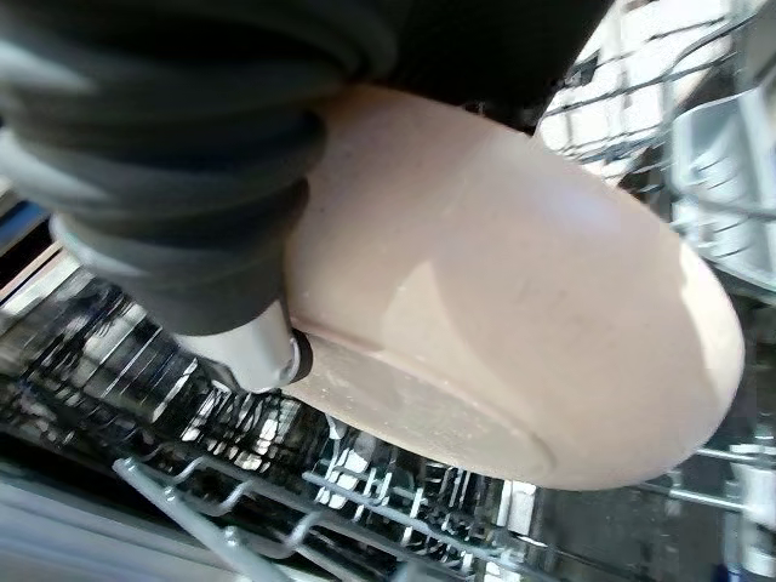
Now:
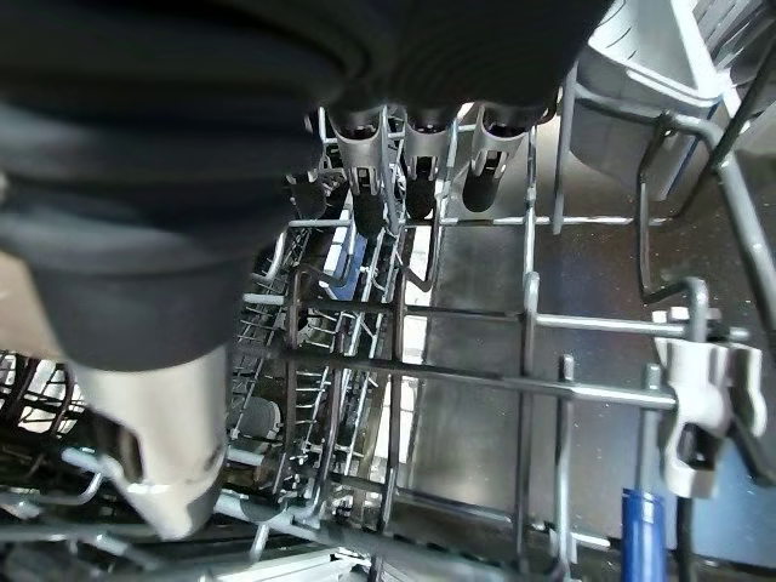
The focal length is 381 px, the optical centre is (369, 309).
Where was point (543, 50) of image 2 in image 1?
on the gripper
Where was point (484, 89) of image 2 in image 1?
on the gripper
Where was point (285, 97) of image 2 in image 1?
on the gripper
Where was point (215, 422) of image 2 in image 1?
moved
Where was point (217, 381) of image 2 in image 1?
moved
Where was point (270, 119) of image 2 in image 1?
on the gripper
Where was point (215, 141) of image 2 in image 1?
on the gripper
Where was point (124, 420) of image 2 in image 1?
moved
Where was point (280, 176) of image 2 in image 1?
on the gripper
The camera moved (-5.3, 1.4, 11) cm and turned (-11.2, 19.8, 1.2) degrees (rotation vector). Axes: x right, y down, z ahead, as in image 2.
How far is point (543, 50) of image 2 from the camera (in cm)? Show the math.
In image 1: it moves with the camera, so can't triangulate
Depth by eye ≈ 4.7 cm
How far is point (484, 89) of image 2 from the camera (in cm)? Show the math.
In image 1: it moves with the camera, so can't triangulate
Depth by eye ≈ 5.2 cm
